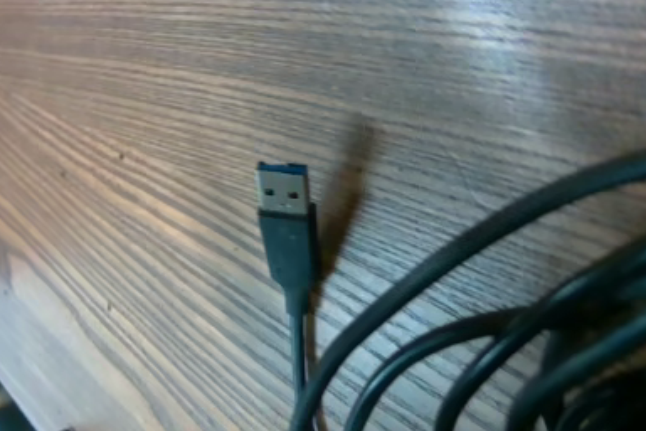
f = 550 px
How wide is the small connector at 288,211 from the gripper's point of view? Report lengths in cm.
1.4

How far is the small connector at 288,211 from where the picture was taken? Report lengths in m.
0.132

